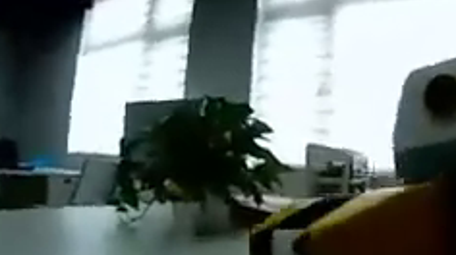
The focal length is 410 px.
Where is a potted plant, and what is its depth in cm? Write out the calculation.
Location: (203, 155)
Opposite edges: (162, 120), (227, 220)
Size in pixels = √((227 - 162)² + (220 - 120)²) = 119 px
True size ≈ 33.2 cm
Depth = focal length × true size / size in pixels = 410 × 33.2 / 119 = 114.4 cm
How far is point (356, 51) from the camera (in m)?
2.876
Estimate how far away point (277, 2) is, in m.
3.246
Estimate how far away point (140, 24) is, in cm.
392.5
